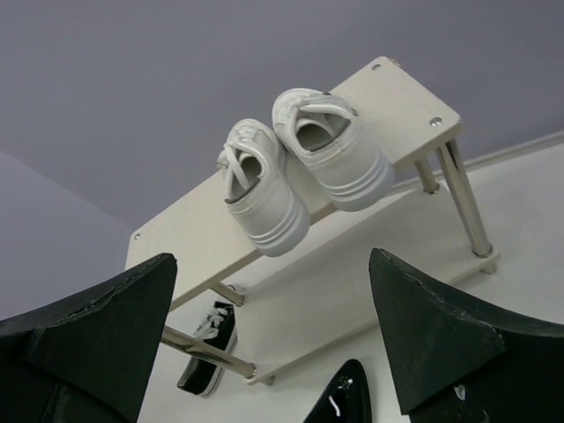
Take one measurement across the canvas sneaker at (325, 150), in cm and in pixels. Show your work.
Actual span ≈ 6.1 cm
Opposite edges: (306, 167), (360, 121)
Span in the image = √((360 − 306)² + (167 − 121)²) = 71 px
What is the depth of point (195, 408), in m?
0.745
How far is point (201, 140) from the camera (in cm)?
72.4
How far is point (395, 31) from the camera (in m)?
0.518
